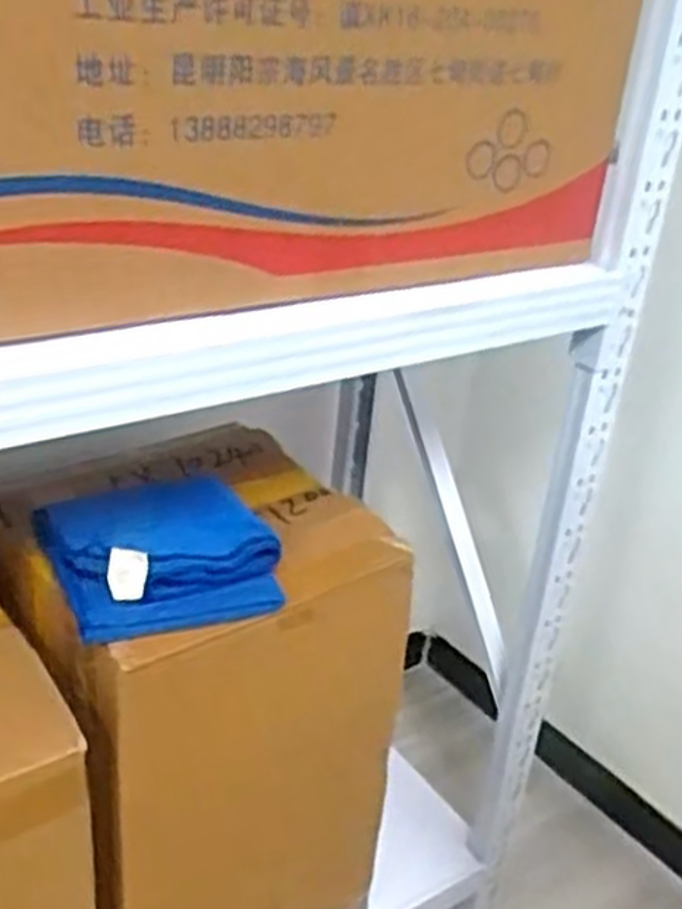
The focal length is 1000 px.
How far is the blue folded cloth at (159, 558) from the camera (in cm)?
89.7
